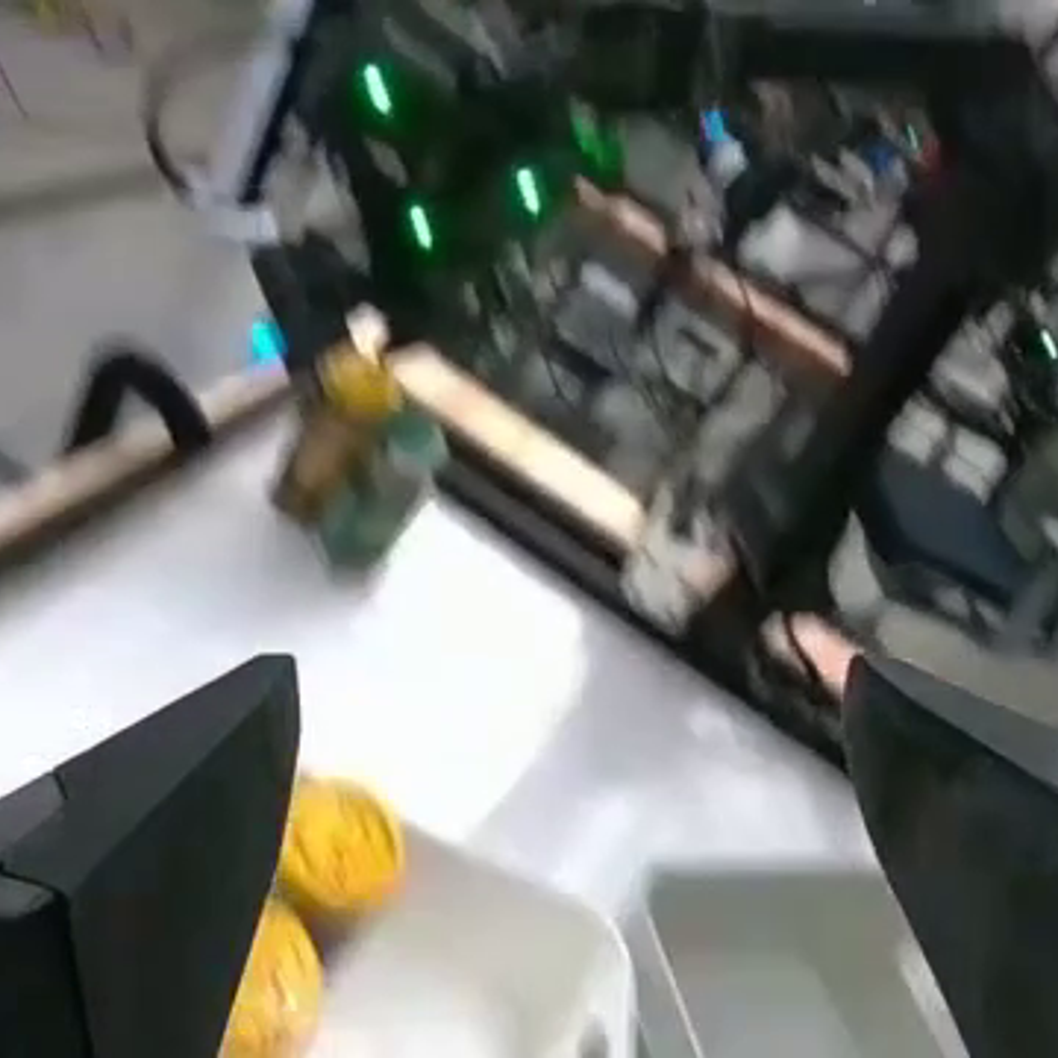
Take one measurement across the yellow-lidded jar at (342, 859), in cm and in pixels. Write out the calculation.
Physical size ≈ 5.0 cm
Edge pixels: (342, 780), (342, 924)
Size in pixels = 924 - 780 = 144 px
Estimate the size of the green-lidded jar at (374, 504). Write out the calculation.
Physical size ≈ 10.8 cm
Edge pixels: (333, 562), (434, 424)
Size in pixels = √((434 - 333)² + (562 - 424)²) = 171 px
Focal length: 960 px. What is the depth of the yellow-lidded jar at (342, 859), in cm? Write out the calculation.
Depth = focal length · physical size / size in pixels = 960 · 5.0 / 144 = 33.3 cm
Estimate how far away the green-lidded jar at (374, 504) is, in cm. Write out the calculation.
Depth = focal length · physical size / size in pixels = 960 · 10.8 / 171 = 60.6 cm
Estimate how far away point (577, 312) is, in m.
2.795
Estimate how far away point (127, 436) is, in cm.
60.9
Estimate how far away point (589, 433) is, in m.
2.558
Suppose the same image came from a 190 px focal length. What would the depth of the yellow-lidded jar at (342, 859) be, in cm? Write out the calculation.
Depth = focal length · physical size / size in pixels = 190 · 5.0 / 144 = 6.6 cm
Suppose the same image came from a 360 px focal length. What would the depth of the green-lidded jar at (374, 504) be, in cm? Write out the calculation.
Depth = focal length · physical size / size in pixels = 360 · 10.8 / 171 = 22.7 cm
